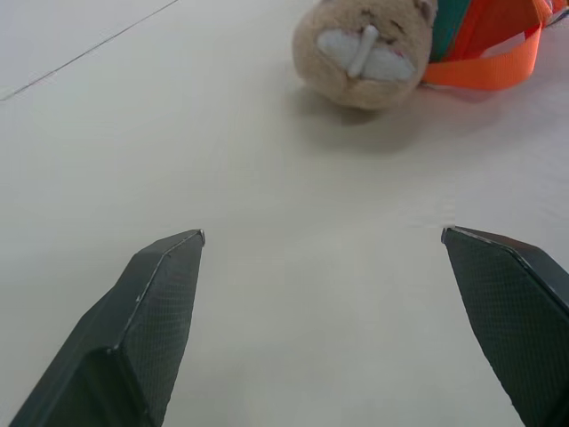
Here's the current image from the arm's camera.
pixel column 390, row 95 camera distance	18.9 centimeters.
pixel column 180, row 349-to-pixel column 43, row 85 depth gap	18.3 centimeters.
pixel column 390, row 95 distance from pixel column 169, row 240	15.1 centimeters.
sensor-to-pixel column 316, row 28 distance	17.9 centimeters.
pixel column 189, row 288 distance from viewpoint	8.7 centimeters.
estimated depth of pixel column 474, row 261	8.6 centimeters.
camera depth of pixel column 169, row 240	8.8 centimeters.
